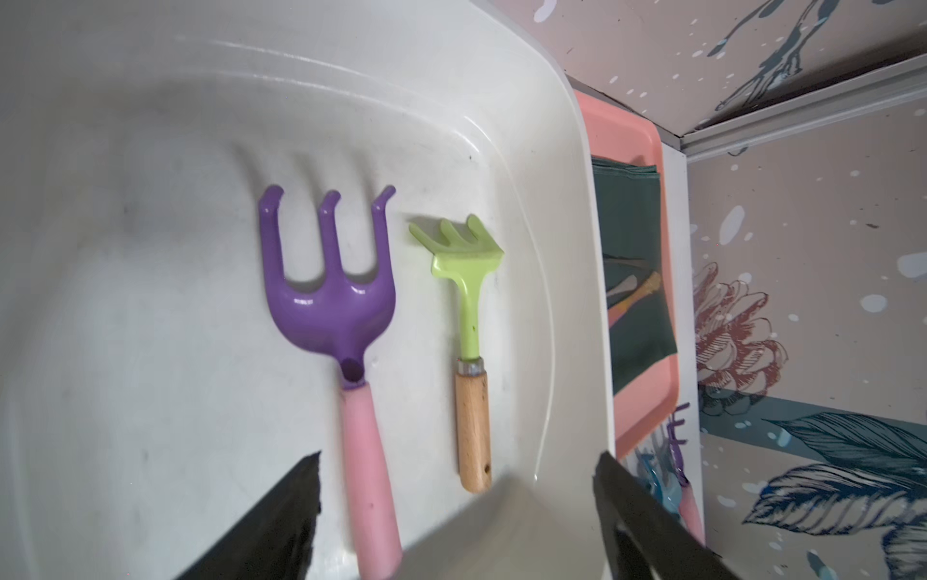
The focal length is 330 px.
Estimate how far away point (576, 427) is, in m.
0.245
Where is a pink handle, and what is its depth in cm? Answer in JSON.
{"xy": [374, 530], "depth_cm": 18.2}
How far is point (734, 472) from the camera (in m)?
0.597
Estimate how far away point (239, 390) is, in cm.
16.3
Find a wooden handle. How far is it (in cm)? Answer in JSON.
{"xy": [474, 452], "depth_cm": 22.7}
